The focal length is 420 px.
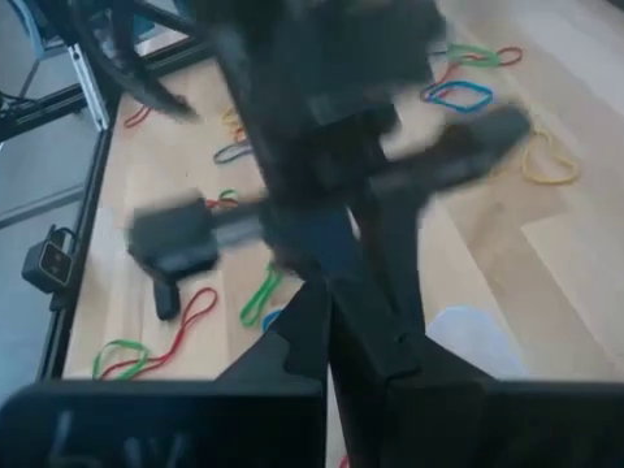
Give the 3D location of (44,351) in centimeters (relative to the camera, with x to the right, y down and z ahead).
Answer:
(-29.1, 12.8, 43.3)

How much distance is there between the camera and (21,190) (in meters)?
2.298

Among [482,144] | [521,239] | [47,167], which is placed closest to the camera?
[482,144]

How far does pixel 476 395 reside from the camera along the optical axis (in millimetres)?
38

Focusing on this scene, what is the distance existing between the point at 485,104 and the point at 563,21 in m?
0.174

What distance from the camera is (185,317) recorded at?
418 millimetres

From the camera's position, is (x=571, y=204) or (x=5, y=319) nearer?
(x=571, y=204)

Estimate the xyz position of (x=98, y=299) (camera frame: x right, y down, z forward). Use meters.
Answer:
(-0.246, 0.076, 0.464)

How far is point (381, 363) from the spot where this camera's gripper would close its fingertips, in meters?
0.047

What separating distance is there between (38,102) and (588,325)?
3.069ft

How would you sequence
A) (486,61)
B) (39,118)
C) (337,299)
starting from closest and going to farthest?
(337,299) → (486,61) → (39,118)

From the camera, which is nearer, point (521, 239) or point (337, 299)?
point (337, 299)

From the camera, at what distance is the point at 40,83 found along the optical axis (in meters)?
2.974

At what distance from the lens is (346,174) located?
0.177 m

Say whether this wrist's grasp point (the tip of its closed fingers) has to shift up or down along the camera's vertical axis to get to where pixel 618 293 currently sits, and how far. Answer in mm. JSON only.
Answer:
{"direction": "down", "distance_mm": 27}

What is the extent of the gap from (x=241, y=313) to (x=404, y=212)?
26.3 centimetres

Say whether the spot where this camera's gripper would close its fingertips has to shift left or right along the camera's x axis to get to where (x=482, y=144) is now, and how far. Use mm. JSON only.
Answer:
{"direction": "right", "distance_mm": 72}

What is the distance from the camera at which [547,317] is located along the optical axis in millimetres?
336

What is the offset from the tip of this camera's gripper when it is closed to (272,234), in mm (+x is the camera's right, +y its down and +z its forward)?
(-19, -17, 70)

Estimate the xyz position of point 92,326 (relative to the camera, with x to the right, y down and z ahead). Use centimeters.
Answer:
(-24.1, 10.2, 44.1)

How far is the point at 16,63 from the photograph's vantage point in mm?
3289

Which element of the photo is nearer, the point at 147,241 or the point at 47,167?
the point at 147,241

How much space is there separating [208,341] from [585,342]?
30.7 centimetres

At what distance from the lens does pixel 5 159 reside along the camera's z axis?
8.479 ft

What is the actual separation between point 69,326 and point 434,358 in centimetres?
49.1

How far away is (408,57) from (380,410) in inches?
4.58

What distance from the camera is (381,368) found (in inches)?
2.49
